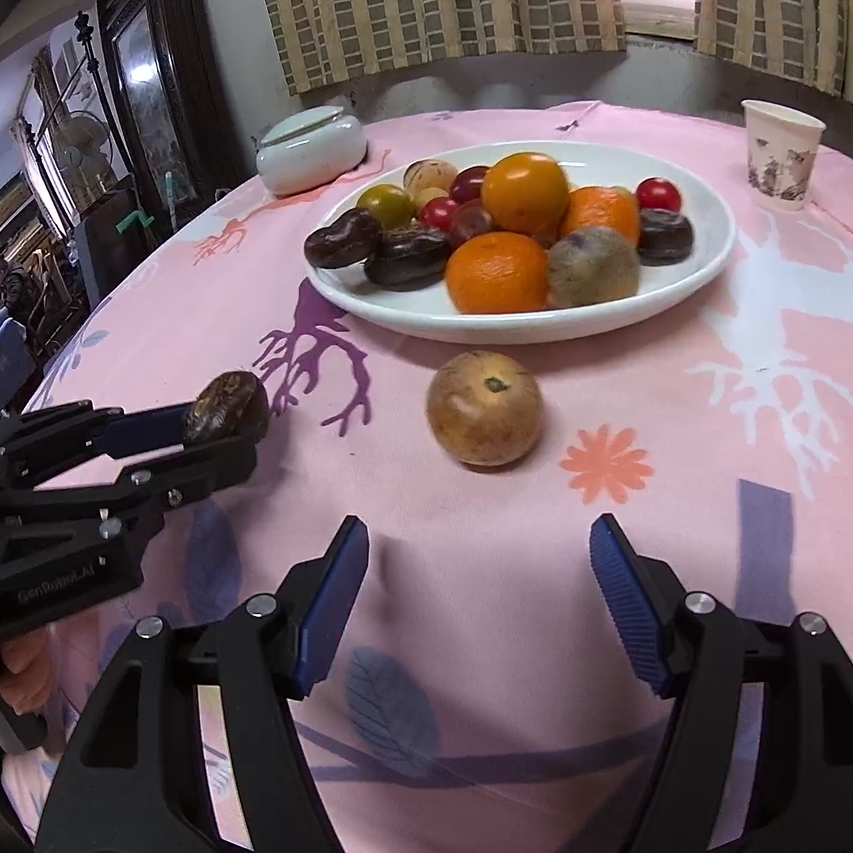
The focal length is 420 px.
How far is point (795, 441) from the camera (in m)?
0.13
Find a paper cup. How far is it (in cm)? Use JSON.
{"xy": [781, 155], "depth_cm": 20.6}
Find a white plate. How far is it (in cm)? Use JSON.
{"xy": [697, 273], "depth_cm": 14.6}
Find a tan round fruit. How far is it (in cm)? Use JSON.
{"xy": [486, 408], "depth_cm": 13.3}
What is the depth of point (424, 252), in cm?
19.9
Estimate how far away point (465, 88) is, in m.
0.81
